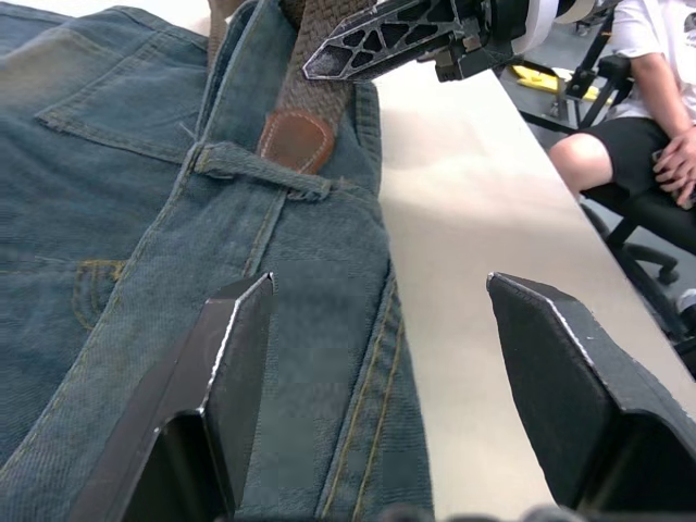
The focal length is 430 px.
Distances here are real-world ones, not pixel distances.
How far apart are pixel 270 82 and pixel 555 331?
20.7cm

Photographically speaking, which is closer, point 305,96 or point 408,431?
point 408,431

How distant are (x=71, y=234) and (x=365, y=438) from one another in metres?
0.140

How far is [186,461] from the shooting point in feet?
0.192

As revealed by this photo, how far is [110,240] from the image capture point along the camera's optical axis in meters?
0.174

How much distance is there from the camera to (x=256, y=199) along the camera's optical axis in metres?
0.190

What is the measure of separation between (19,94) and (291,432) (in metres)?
0.228

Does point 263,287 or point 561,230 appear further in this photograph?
point 561,230

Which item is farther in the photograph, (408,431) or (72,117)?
(72,117)

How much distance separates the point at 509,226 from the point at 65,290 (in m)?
0.217

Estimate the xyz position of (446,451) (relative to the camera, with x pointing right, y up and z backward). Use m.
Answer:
(0.033, -0.064, -0.141)

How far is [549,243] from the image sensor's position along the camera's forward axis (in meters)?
0.243

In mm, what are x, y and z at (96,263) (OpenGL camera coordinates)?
(-96, -3, -164)

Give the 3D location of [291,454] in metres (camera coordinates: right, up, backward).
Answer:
(-0.017, -0.061, -0.133)

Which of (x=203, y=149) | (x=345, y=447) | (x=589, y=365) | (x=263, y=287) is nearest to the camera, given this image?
(x=589, y=365)

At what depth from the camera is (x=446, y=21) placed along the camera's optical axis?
187mm

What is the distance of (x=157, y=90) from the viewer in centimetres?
25.8

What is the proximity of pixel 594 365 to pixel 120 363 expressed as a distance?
0.131 metres

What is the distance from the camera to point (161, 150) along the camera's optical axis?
0.214 metres

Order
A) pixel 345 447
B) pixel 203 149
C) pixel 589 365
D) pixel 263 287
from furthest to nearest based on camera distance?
pixel 203 149, pixel 345 447, pixel 263 287, pixel 589 365

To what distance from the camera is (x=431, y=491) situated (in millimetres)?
132

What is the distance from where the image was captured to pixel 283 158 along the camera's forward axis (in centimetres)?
20.8

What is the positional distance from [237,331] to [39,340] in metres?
0.107
